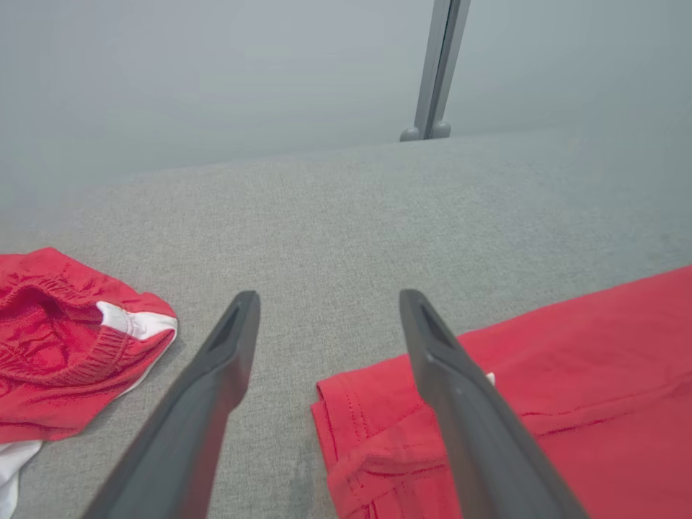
Where along the depth axis is the spot at pixel column 199, row 396, counting from the camera? (in mm)

The spot at pixel column 199, row 396 sits about 70 millimeters away.

What's the camera-distance offset of the spot at pixel column 431, row 132 beyond the spot at pixel column 519, row 199? (in mm)

by 420 millimeters

Can you tell how far the spot at pixel column 626, row 426 is from the camera? (in mm)

Somewhere near 208 millimeters.

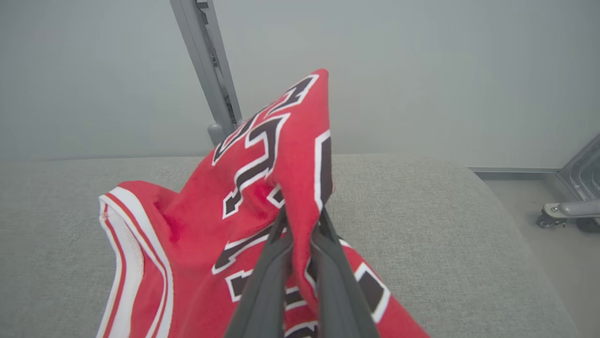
Where along the depth axis is the spot at pixel column 348, row 218, counting from the camera? (in mm)

The spot at pixel column 348, row 218 sits about 254 millimeters away.

What's the camera-distance offset of the spot at pixel column 57, row 102 beyond the spot at pixel column 489, row 19? (in mm)

by 122 millimeters

Can you tell how far the spot at pixel column 327, row 18 is from the camera? (in mm)

Somewhere near 427 millimeters.

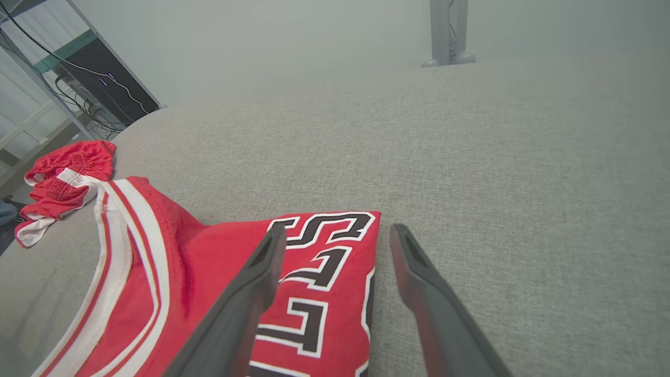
Where along the depth axis is the spot at pixel column 512, row 303, counting from the camera? (in mm)

The spot at pixel column 512, row 303 sits about 133 millimeters away.

What's the camera-distance offset of the spot at pixel column 413, row 147 beyond the spot at pixel column 478, row 275? (in mm)

by 80 millimeters

Can you tell how far the spot at pixel column 494, row 244 is from the camera? (in mm)

Somewhere near 154 millimeters.

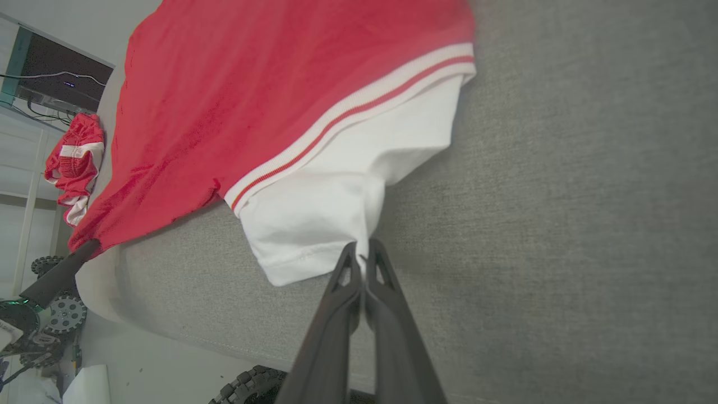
Where along the depth axis is the spot at pixel column 271, row 258, counting from the camera? (in mm)

The spot at pixel column 271, row 258 sits about 149 millimeters away.

Can you tell how far the spot at pixel column 648, row 335 is from the camera? (in mm)

Somewhere near 81 millimeters.

